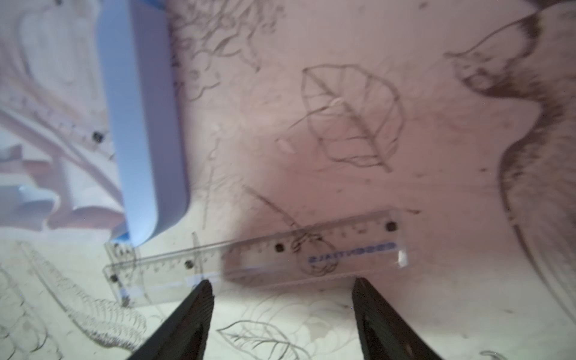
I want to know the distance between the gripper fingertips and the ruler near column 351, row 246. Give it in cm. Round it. Around 4cm to the ruler near column 351, row 246.
